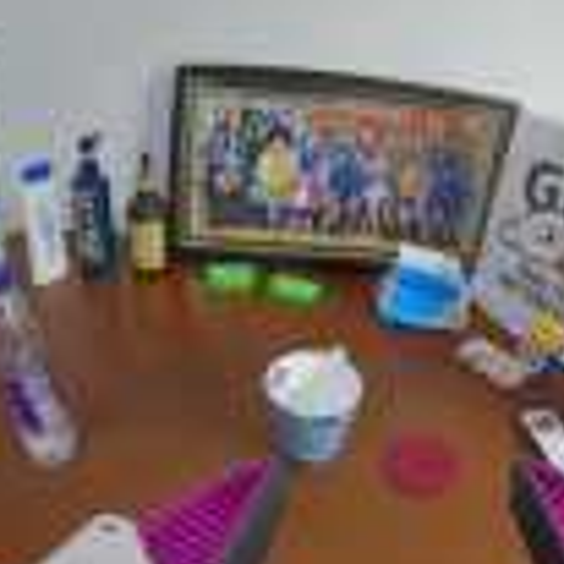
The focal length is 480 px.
Prompt: what is distance of the small white cup @ (314,402) to the camera
Give it in metres. Format: JSON
Response: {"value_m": 0.519}

Prompt: Between the spot at (506,446) and the spot at (41,402), which is at greater depth? Format: JSON
Response: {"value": "spot at (506,446)"}

Prompt: Based on this photo, what's the distance between the small white cup @ (314,402) and the remote @ (561,451) (metres)? Format: JSON
Response: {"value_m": 0.302}

Prompt: Is it more than 0.29 m from the camera to the round wooden table @ (150,407)? Format: JSON
Response: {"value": true}

